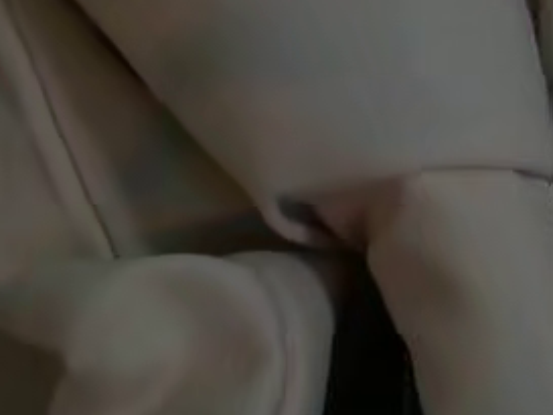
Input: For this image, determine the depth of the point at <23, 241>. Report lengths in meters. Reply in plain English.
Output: Maybe 0.095 m.
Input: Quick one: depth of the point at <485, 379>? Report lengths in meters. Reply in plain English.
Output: Approximately 0.063 m.
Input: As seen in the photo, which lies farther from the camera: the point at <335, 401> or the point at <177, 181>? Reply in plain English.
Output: The point at <177, 181> is farther.
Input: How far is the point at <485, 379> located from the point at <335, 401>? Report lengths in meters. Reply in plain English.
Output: Roughly 0.014 m.
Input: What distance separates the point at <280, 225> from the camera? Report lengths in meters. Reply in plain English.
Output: 0.077 m, roughly.
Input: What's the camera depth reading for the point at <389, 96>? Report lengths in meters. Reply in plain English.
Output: 0.068 m from the camera.
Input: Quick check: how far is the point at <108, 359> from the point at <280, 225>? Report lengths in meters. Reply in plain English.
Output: Best guess: 0.018 m.
